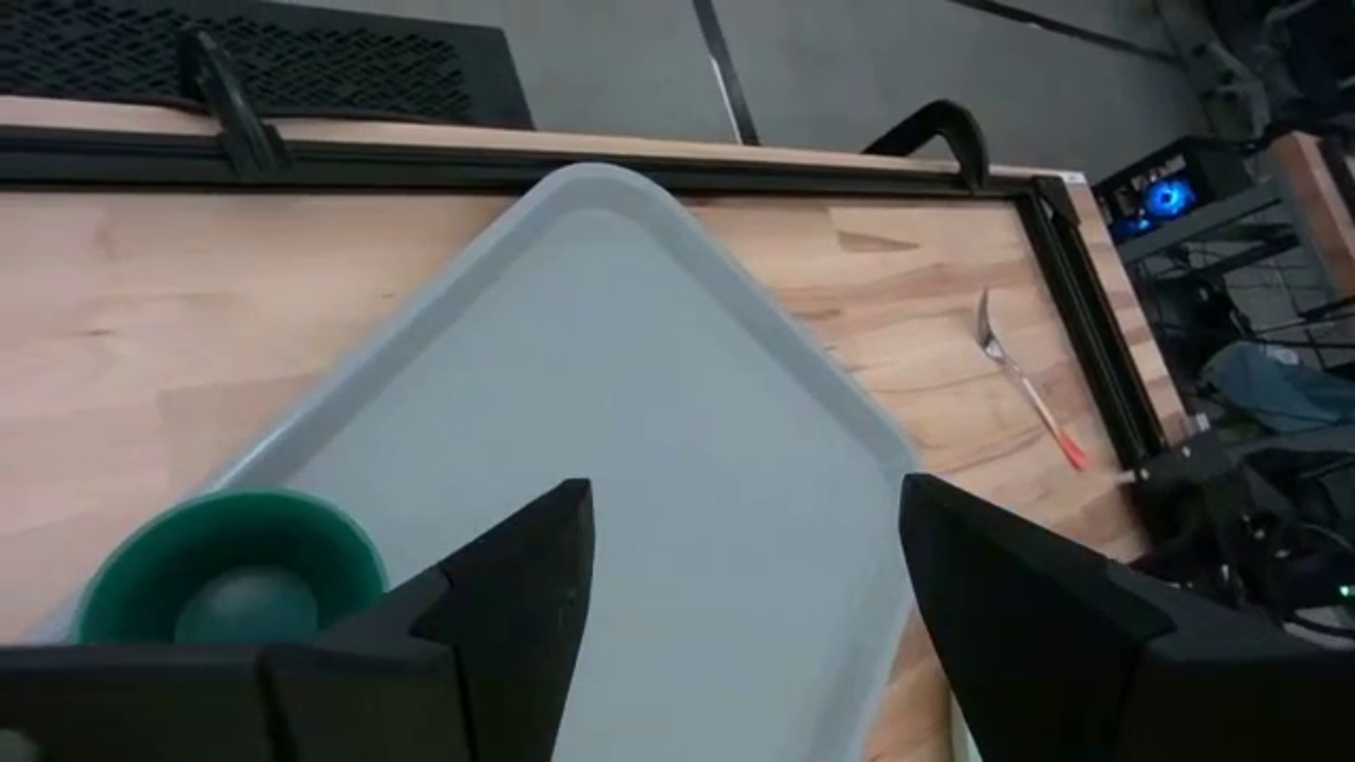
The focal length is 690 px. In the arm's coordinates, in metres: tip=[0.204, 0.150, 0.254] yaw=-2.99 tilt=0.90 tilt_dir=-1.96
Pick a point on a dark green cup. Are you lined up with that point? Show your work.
Dark green cup: pixel (246, 568)
Where the gripper would land if lowered straight down: (396, 612)
Offset right in the image ≈ -0.063 m
Offset up in the image ≈ 0.016 m
Image right, in the arm's axes = (cos(yaw), sin(yaw)) = (cos(-2.99), sin(-2.99)) = (-0.989, -0.151)
Image up, in the arm's axes = (-sin(yaw), cos(yaw)) = (0.151, -0.989)
Move = offset right · image right + offset up · image up = -0.063 · (-0.989, -0.151) + 0.016 · (0.151, -0.989) = (0.065, -0.006) m
New position = tip + move = (0.204, 0.150) + (0.065, -0.006) = (0.269, 0.144) m
Length of the move = √(0.065² + (-0.006)²) = 0.065 m
Lined up (within 0.02 m)? 0.065 ≥ 0.02, so no
